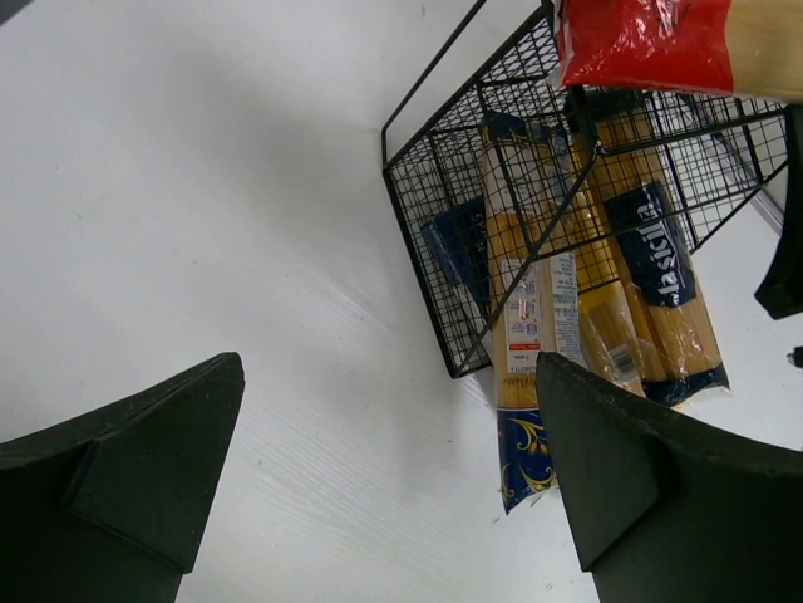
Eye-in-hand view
Tell me the distance from the viewpoint to the dark label @ column 654, row 250. I need it in centimeters.
38.9 centimetres
How long is the dark label @ column 654, row 250 (centimeters)?
9.8 centimetres
I need the width of the dark label @ column 654, row 250. I need it in centimeters.
4.6 centimetres
